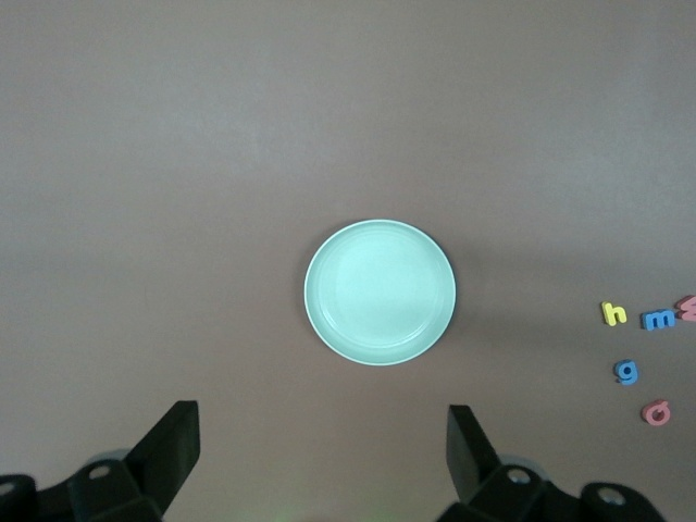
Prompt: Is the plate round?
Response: Yes, the plate is round.

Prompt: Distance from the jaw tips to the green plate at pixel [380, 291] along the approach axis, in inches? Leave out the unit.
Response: 16.3

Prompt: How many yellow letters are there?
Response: Just one.

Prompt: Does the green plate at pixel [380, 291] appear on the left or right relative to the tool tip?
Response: right

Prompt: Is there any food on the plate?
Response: No, it's empty.

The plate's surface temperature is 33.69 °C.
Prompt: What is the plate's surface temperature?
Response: The plate's surface temperature is 33.69 °C.

